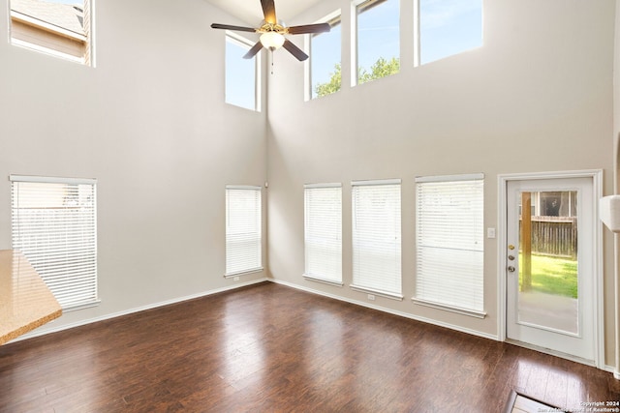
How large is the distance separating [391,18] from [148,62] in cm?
391

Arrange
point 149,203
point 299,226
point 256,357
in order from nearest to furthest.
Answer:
point 256,357, point 149,203, point 299,226

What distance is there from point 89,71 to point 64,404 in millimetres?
4100

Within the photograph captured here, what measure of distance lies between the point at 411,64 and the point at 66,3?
16.3 feet

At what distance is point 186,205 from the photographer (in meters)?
5.29

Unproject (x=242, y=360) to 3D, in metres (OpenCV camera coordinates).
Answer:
(-0.73, 1.68, 3.30)

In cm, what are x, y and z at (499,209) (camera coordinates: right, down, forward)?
(232, 4, 371)

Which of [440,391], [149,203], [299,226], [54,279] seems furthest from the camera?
[299,226]

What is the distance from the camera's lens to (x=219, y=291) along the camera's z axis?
575 centimetres

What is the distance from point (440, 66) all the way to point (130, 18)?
4.63m

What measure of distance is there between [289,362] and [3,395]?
8.35 ft

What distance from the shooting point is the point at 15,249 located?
3734mm

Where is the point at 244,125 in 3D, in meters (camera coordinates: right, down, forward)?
(-1.33, -1.65, 6.16)

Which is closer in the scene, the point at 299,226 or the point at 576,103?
the point at 576,103

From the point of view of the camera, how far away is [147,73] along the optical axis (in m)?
4.82

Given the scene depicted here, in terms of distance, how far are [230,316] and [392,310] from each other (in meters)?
2.48

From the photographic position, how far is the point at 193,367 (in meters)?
3.16

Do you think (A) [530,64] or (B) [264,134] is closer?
(A) [530,64]

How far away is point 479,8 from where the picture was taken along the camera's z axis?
3955 mm

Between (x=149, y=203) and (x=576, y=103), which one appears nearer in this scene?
(x=576, y=103)

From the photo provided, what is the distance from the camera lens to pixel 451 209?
162 inches

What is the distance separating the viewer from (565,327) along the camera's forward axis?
336 cm

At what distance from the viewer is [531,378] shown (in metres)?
2.94
